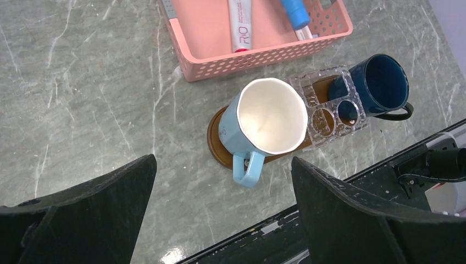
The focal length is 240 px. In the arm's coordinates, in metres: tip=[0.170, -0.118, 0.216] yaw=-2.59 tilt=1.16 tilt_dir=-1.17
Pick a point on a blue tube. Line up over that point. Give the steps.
Blue tube: at (300, 13)
Going straight down, the gripper lands at: (180, 178)
Error right in the picture ≈ 0.163 m
Error up in the picture ≈ 0.264 m
Picture right, in the arm's axes = (cos(yaw), sin(yaw)) = (cos(-2.59), sin(-2.59)) = (-0.852, -0.524)
Picture up, in the arm's axes = (-sin(yaw), cos(yaw)) = (0.524, -0.852)
Move = error right × picture right + error up × picture up = 0.163 × (-0.852, -0.524) + 0.264 × (0.524, -0.852) = (-0.001, -0.310) m
New position = tip + move = (0.170, -0.118) + (-0.001, -0.310) = (0.169, -0.428) m
Length of the move = √((-0.001)² + (-0.310)²) = 0.310 m
Lined up before the move (within 0.02 m)? 0.310 ≥ 0.02, so no
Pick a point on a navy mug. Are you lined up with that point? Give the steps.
Navy mug: at (379, 78)
Going straight down, the gripper lands at: (180, 178)
Error right in the picture ≈ 0.305 m
Error up in the picture ≈ 0.169 m
Picture right, in the arm's axes = (cos(yaw), sin(yaw)) = (cos(-2.59), sin(-2.59)) = (-0.852, -0.524)
Picture up, in the arm's axes = (-sin(yaw), cos(yaw)) = (0.524, -0.852)
Move = error right × picture right + error up × picture up = 0.305 × (-0.852, -0.524) + 0.169 × (0.524, -0.852) = (-0.171, -0.304) m
New position = tip + move = (0.170, -0.118) + (-0.171, -0.304) = (-0.001, -0.422) m
Length of the move = √((-0.171)² + (-0.304)²) = 0.349 m
Lined up (within 0.02 m)? 0.349 ≥ 0.02, so no
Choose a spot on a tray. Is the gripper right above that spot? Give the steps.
Tray: at (196, 18)
Going straight down, the gripper lands at: (180, 178)
Error right in the picture ≈ 0.007 m
Error up in the picture ≈ 0.263 m
Picture right, in the arm's axes = (cos(yaw), sin(yaw)) = (cos(-2.59), sin(-2.59)) = (-0.852, -0.524)
Picture up, in the arm's axes = (-sin(yaw), cos(yaw)) = (0.524, -0.852)
Move = error right × picture right + error up × picture up = 0.007 × (-0.852, -0.524) + 0.263 × (0.524, -0.852) = (0.132, -0.228) m
New position = tip + move = (0.170, -0.118) + (0.132, -0.228) = (0.302, -0.346) m
Length of the move = √(0.132² + (-0.228)²) = 0.263 m
Lined up (within 0.02 m)? 0.263 ≥ 0.02, so no
